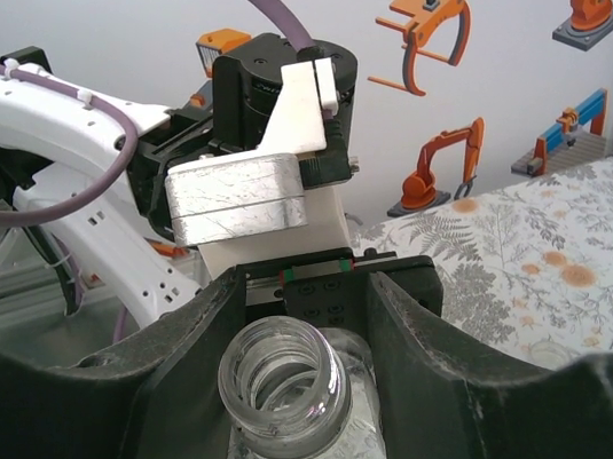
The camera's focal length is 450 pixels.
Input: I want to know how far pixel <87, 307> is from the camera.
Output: Somewhere near 0.753 m.
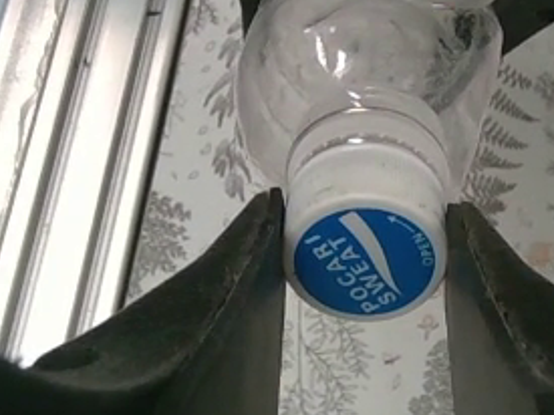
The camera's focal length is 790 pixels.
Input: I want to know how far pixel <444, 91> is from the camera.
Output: Somewhere near 0.160 m.
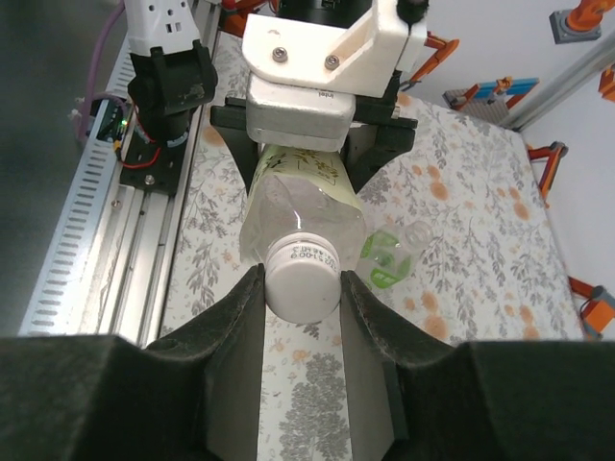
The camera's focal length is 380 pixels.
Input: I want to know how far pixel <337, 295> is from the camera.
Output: Somewhere near 0.144 m.
